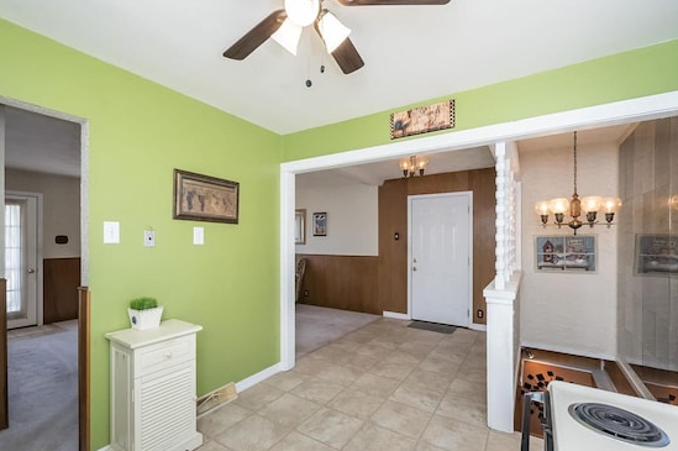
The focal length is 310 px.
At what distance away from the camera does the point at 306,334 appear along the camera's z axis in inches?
174

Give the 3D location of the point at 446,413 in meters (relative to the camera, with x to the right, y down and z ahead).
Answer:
(0.82, 1.47, 2.42)

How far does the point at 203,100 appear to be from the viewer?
2472 mm

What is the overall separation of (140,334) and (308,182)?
424 cm

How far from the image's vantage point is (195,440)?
189cm

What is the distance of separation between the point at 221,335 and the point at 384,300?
3529 mm

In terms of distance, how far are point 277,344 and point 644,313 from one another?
3.53 meters

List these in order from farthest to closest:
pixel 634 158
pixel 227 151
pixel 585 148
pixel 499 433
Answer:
pixel 585 148, pixel 634 158, pixel 227 151, pixel 499 433

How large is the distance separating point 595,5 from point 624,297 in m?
3.38

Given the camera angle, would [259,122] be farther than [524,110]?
Yes

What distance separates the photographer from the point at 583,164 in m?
4.03

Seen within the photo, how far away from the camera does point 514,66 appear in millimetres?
2090

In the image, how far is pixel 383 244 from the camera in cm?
564

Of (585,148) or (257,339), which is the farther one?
(585,148)

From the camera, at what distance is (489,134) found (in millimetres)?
2280

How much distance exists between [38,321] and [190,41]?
5.42 metres

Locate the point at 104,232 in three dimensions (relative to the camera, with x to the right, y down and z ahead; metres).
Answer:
(-1.45, 0.05, 1.83)

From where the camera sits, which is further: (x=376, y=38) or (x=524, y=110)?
(x=524, y=110)

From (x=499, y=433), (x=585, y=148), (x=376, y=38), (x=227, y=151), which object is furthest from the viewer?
(x=585, y=148)

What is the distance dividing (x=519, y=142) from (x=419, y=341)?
2.72 metres

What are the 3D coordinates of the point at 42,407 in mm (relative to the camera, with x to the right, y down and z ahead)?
(-2369, 1449, 2270)

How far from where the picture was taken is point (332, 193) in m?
6.20

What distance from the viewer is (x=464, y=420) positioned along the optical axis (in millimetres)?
2323
